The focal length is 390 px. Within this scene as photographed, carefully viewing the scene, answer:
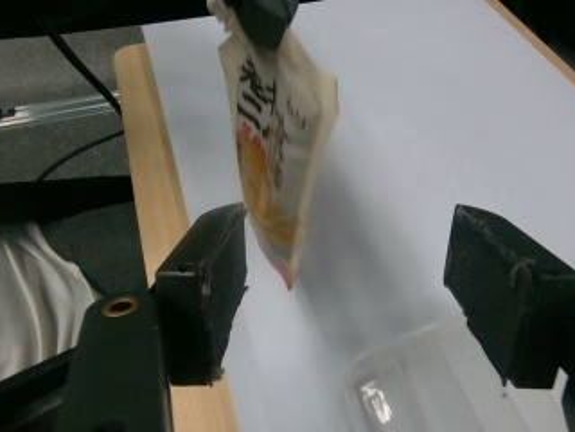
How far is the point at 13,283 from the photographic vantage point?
34.3 cm

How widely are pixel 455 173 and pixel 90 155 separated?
1.103m

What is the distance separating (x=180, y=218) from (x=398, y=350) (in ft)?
0.774

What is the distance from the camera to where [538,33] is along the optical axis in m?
1.479

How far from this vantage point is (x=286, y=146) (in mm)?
157

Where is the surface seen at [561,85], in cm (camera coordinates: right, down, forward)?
(34.9, -16.6, 47.5)

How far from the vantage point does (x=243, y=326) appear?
0.315 m

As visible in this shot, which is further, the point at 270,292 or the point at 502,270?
the point at 270,292

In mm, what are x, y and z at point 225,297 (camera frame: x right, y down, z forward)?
(-13, 17, 83)

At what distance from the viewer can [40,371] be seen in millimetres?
67

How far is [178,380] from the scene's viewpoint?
0.077 metres

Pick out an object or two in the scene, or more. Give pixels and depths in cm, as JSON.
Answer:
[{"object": "pouch", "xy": [277, 135], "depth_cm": 16.2}]

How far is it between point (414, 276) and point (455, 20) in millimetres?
416

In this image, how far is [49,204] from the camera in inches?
18.15

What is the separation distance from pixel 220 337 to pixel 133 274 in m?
0.343

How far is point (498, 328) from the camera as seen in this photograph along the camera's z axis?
77 mm

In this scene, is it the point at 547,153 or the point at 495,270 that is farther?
the point at 547,153

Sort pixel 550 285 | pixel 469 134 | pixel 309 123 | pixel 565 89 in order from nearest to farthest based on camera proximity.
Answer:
1. pixel 550 285
2. pixel 309 123
3. pixel 469 134
4. pixel 565 89
